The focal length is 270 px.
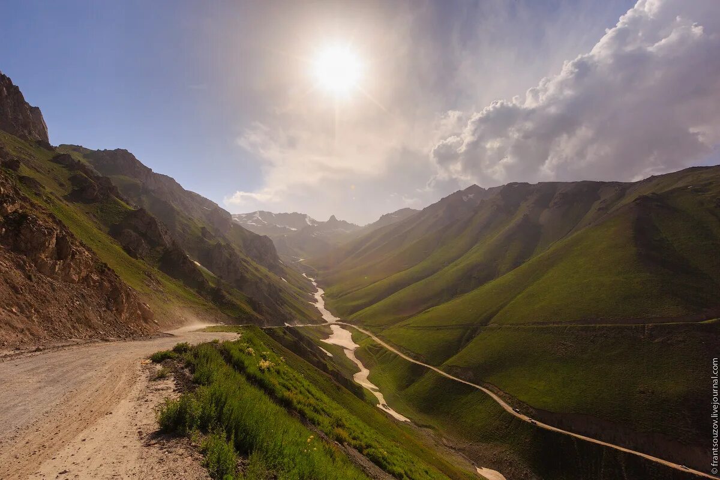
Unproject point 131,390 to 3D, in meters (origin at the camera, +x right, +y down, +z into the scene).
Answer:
(-11.84, 7.77, 14.14)

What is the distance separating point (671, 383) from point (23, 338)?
116 meters

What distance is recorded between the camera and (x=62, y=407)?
12336mm

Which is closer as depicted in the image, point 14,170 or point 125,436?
point 125,436

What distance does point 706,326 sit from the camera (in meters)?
76.2

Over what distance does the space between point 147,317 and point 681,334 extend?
5142 inches

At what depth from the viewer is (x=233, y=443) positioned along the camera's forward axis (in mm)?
8812

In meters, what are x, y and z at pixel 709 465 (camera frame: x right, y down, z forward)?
(67.14, 43.28, 52.53)

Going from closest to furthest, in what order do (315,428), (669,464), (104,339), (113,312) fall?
(315,428)
(104,339)
(113,312)
(669,464)

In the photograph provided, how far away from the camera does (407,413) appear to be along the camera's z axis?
77.4 meters

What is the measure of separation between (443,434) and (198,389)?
76959 mm

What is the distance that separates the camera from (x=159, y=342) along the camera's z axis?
32.7 meters

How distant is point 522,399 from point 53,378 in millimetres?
92595

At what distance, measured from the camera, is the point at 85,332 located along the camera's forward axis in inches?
1276

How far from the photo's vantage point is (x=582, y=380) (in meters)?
74.9

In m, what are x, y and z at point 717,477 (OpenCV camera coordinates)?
(66.62, 44.17, 50.91)

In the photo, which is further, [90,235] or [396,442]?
[90,235]

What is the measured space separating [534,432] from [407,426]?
30.7 m

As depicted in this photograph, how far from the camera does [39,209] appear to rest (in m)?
42.6

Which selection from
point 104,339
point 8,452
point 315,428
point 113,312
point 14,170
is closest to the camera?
point 8,452

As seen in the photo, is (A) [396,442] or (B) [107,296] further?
(B) [107,296]

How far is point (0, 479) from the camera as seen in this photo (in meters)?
7.54

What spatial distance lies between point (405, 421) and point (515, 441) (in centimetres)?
2575
